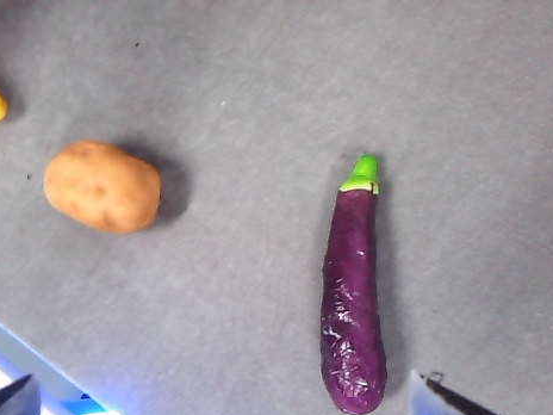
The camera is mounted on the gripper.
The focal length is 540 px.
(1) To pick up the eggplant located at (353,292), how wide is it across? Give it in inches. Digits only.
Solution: 1.3
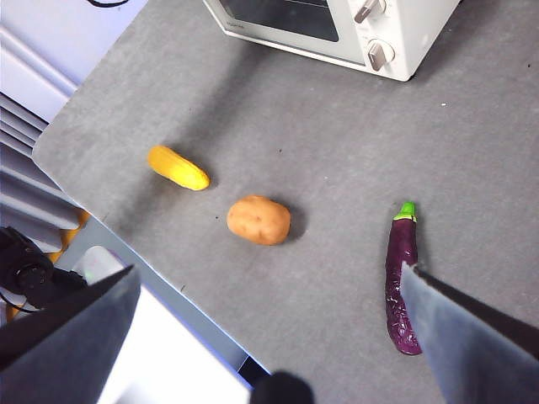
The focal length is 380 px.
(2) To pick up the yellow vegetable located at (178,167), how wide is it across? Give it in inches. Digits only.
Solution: 1.6
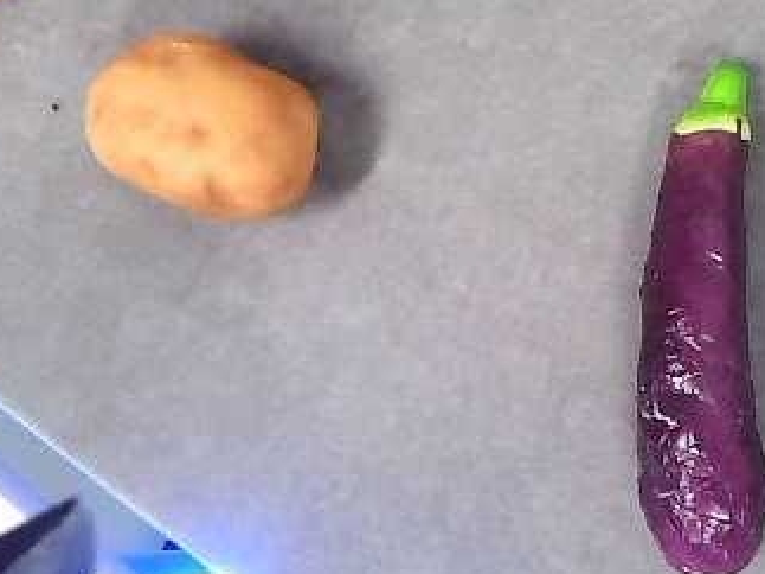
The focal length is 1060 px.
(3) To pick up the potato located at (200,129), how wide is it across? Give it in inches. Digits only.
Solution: 2.3
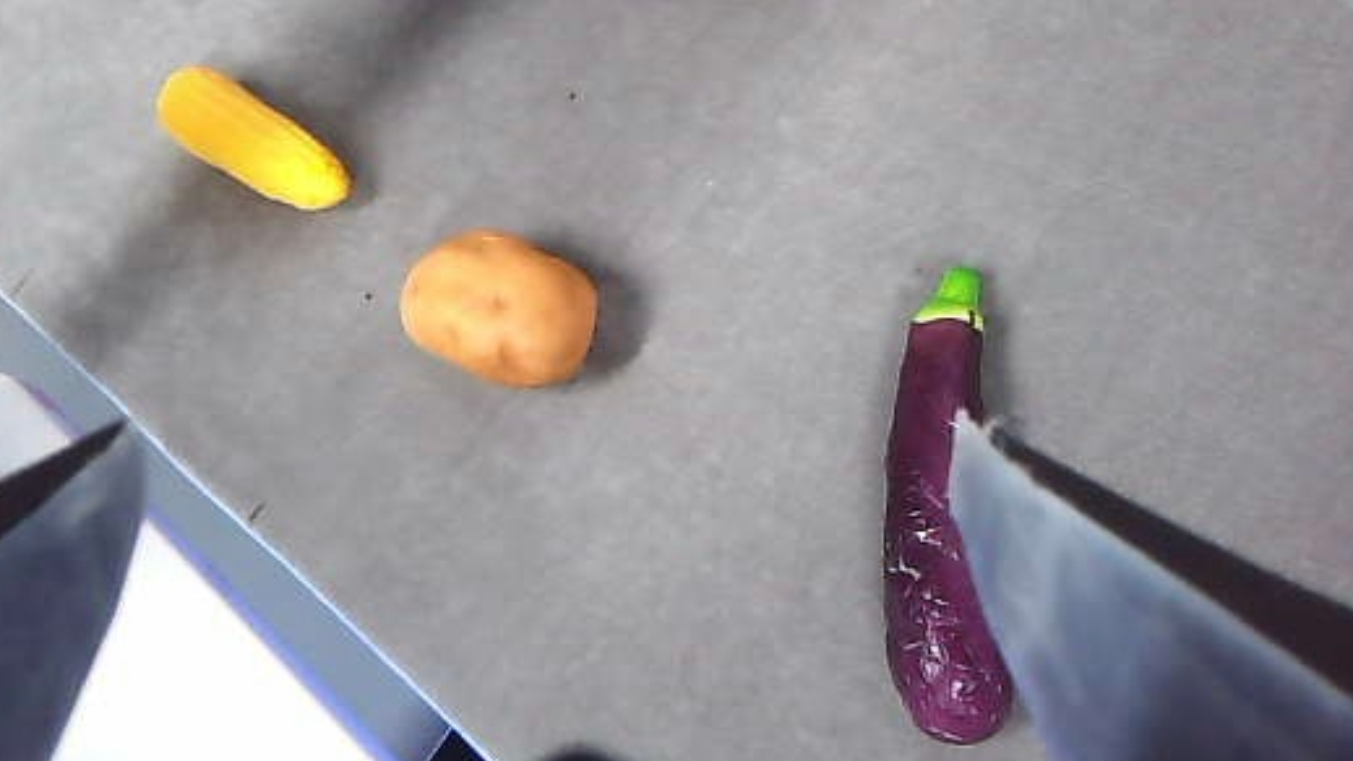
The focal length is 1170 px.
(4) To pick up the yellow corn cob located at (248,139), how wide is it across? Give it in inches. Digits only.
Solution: 1.6
